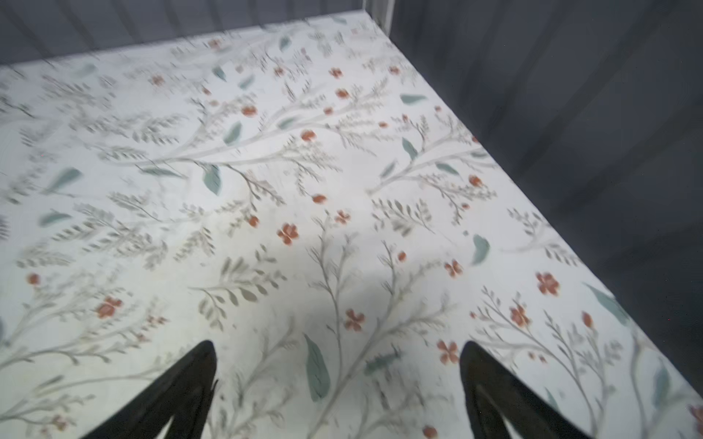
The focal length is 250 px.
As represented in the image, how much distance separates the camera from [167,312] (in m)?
0.167

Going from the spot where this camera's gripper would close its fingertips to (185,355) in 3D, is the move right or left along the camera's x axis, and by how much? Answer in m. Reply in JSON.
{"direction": "left", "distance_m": 0.048}

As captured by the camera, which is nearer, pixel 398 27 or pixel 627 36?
pixel 627 36

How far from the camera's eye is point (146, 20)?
0.317 meters

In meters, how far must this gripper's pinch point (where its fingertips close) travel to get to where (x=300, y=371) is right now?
0.074

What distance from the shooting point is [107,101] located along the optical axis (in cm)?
27.2

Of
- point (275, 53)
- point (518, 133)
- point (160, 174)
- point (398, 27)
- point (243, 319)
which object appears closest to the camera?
point (243, 319)

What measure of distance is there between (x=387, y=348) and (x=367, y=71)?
29.2 centimetres

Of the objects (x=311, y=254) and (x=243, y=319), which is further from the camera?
(x=311, y=254)

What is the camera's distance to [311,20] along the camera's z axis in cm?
37.4

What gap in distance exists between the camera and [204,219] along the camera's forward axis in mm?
203

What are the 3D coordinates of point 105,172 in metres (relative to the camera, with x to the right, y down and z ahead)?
(-0.212, -0.036, 0.224)

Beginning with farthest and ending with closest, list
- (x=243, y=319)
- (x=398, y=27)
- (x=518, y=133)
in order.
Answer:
(x=398, y=27) > (x=518, y=133) > (x=243, y=319)

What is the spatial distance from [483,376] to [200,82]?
35.8 cm

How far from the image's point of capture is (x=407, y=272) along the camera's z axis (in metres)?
0.184

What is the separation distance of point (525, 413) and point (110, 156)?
1.085 ft

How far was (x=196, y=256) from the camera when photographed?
0.187 meters

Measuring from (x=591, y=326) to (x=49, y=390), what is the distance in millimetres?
344

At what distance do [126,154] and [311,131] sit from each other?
0.580 feet

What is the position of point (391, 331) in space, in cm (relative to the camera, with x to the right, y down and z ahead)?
(3.5, 7.3, 16.4)

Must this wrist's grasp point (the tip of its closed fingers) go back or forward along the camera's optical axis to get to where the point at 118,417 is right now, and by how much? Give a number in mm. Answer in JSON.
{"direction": "back", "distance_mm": 40}

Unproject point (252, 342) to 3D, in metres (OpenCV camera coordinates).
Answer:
(-0.056, 0.077, 0.159)

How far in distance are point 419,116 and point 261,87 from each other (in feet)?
0.603

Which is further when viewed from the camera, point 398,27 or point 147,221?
point 398,27

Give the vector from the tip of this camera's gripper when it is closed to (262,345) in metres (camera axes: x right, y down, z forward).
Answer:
(-0.048, 0.028, 0.064)

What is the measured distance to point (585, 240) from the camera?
0.219 meters

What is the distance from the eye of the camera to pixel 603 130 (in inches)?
7.59
